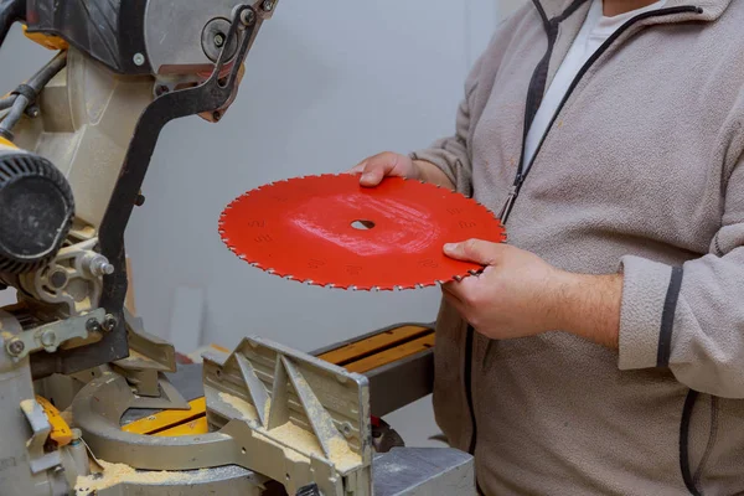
<question>longest dimension the red circular saw blade located at x=356, y=231
Report lengths in cm. Digits only.</question>
<answer>30</answer>
<question>What distance separates the red circular saw blade located at x=356, y=231 from the camera in cm? Digits only.</question>
<answer>135</answer>
